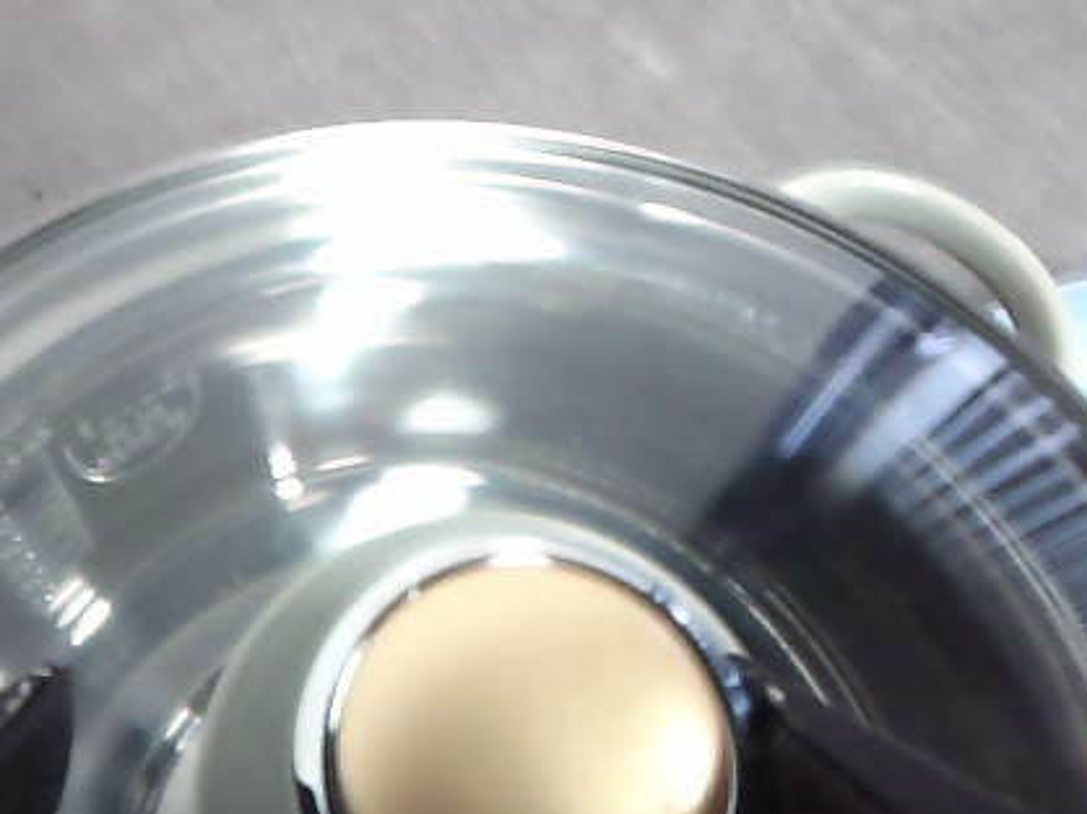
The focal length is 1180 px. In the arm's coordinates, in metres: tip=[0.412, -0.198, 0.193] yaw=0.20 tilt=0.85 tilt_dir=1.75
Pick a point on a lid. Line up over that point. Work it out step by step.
Lid: pixel (321, 326)
Spot straight below the gripper: (393, 697)
Error right in the picture ≈ -0.011 m
Error up in the picture ≈ 0.086 m
Picture right, in the arm's axes = (cos(yaw), sin(yaw)) = (cos(0.20), sin(0.20)) = (0.980, 0.199)
Picture up, in the arm's axes = (-sin(yaw), cos(yaw)) = (-0.199, 0.980)
Move = error right * picture right + error up * picture up = -0.011 * (0.980, 0.199) + 0.086 * (-0.199, 0.980) = (-0.028, 0.082) m
Target = tip + move = (0.412, -0.198) + (-0.028, 0.082) = (0.384, -0.116) m
Distance to move = sqrt((-0.028)^2 + 0.082^2) = 0.087 m
Lined up to begin with (within 0.02 m)? 0.087 >= 0.02, so no
